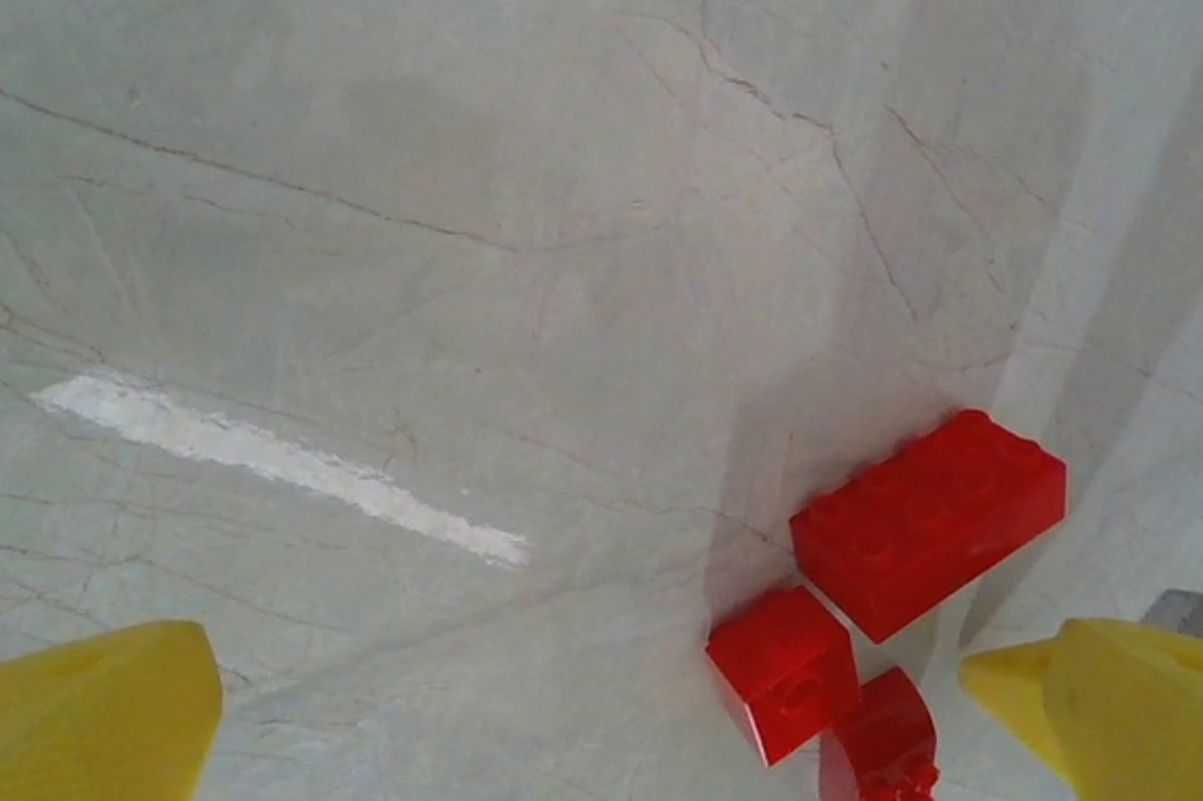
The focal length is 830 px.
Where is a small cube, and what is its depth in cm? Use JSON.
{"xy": [878, 757], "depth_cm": 23.5}
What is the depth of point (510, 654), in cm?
19.0
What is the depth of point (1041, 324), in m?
0.231
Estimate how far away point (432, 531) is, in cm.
16.7
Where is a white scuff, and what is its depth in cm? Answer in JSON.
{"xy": [144, 415], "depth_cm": 13.3}
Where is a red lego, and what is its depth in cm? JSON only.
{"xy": [929, 516], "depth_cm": 20.4}
